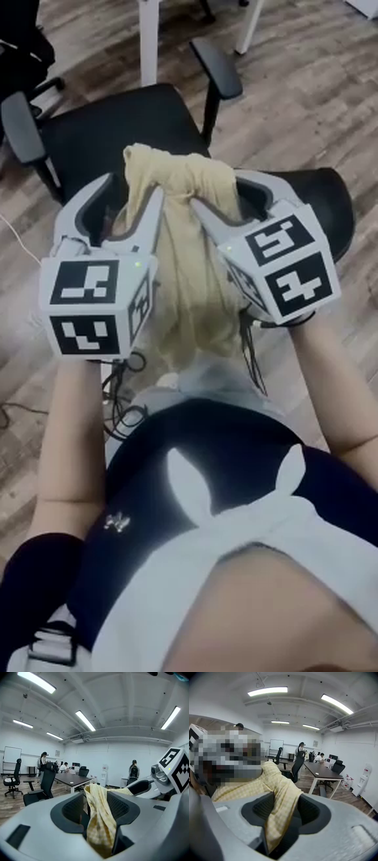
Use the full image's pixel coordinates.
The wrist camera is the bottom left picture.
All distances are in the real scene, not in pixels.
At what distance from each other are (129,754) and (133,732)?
5.253 feet

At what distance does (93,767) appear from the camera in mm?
4047

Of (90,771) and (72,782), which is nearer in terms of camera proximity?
(72,782)

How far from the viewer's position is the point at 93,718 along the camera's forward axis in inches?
104.01

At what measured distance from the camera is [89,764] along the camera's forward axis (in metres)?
4.233

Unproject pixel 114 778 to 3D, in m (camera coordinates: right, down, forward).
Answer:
(1.295, 0.754, 3.424)

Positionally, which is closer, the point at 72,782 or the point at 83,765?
the point at 72,782

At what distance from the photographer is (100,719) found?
2553 millimetres

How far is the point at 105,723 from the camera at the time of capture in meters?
2.945

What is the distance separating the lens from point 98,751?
13.028ft

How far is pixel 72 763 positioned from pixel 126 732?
450.5 centimetres

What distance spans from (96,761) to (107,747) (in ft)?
4.216

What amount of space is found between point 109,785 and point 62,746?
5947mm

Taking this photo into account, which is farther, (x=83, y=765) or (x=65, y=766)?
(x=83, y=765)

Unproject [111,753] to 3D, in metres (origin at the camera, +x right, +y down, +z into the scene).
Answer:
(1.128, -0.908, 3.585)

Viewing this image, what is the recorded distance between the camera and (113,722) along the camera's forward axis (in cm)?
281.4

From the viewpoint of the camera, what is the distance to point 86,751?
4.403m
